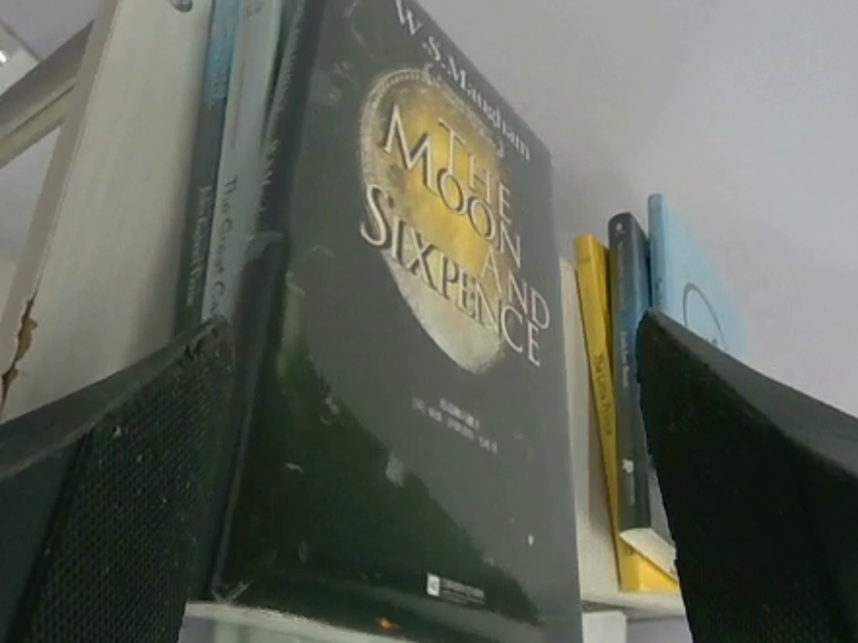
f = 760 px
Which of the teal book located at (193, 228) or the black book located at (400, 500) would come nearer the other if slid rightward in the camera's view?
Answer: the teal book
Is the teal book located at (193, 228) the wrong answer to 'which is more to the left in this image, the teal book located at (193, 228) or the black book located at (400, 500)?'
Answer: no
